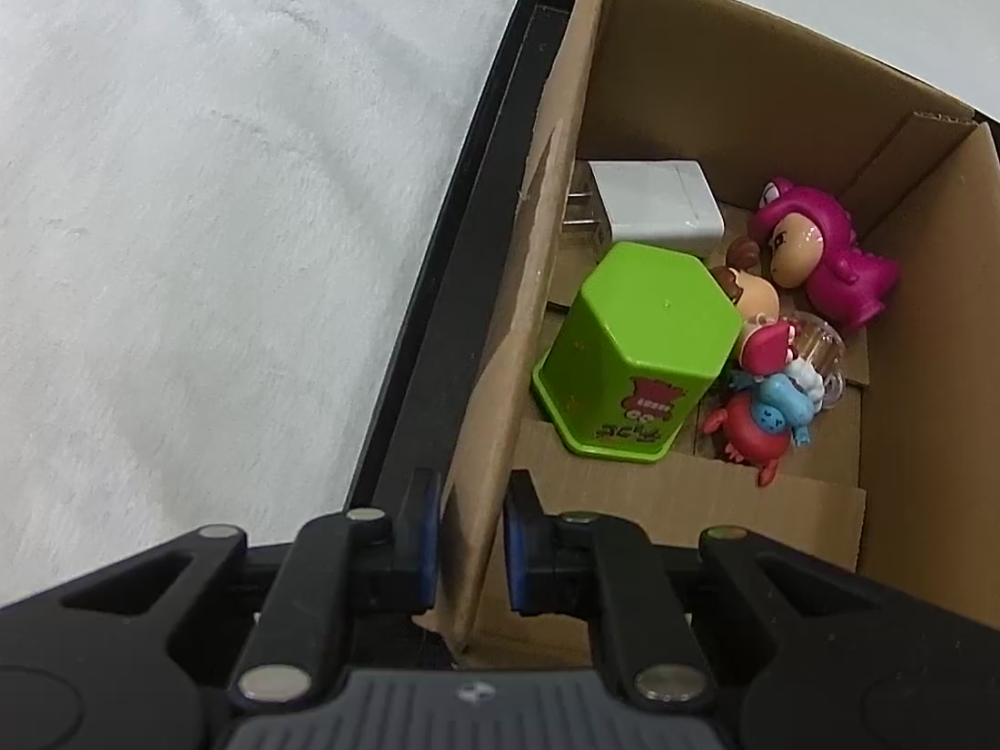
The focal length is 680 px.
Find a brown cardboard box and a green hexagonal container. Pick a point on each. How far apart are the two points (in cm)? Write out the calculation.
Brown cardboard box: at (916, 487), depth ~ 18.7 cm
Green hexagonal container: at (649, 330), depth ~ 18.0 cm
Offset across the image ~ 11.4 cm
Depth offset = 18.7 - 18.0 = 0.7 cm
Distance = sqrt(offset across the image**2 + depth offset**2) = sqrt(11.4**2 + 0.7**2) = 11.4 cm
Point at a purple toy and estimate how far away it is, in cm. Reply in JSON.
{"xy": [806, 224], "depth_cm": 22.4}
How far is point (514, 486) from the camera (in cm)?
13.0
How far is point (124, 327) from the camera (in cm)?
22.8
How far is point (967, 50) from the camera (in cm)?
36.3
